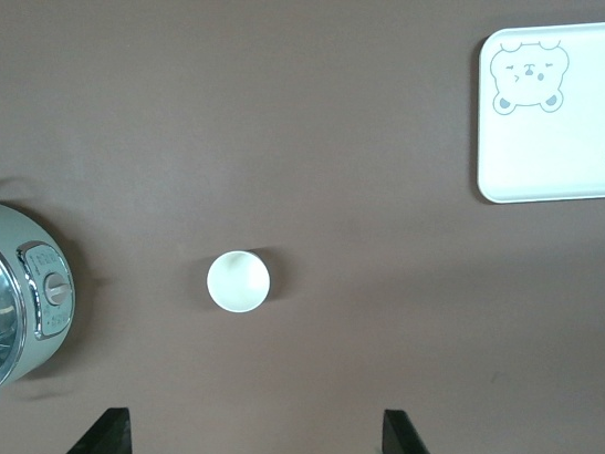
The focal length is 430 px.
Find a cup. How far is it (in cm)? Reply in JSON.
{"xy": [239, 277], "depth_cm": 58.9}
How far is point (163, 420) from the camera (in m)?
0.65
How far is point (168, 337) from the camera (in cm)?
62.8
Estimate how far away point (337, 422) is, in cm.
64.8
